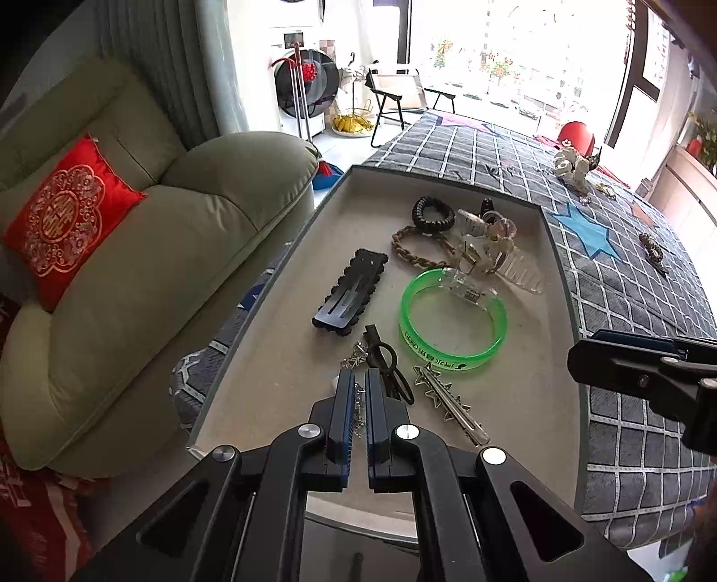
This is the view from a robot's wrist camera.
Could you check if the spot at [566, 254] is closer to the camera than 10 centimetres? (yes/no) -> No.
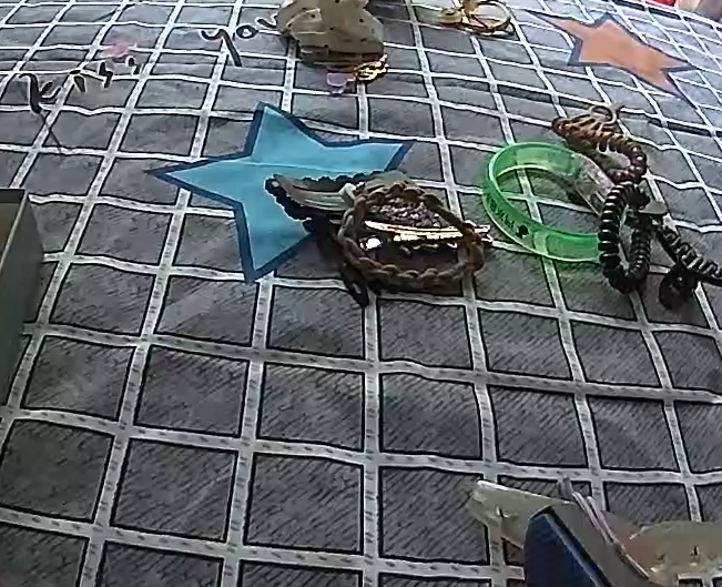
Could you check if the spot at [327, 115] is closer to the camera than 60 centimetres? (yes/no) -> Yes.
